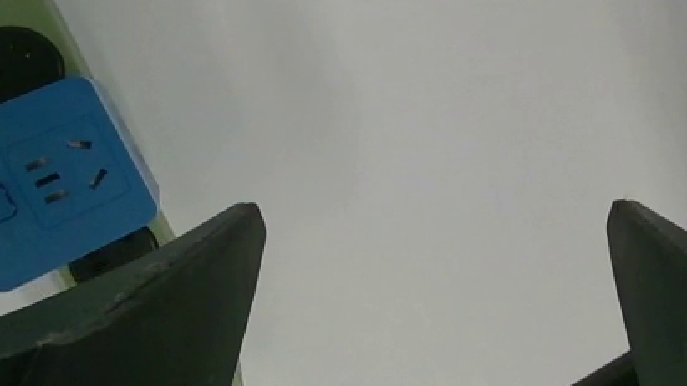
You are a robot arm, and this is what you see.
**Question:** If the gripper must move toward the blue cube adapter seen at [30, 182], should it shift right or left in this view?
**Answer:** left

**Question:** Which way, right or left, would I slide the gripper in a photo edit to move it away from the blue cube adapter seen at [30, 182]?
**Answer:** right

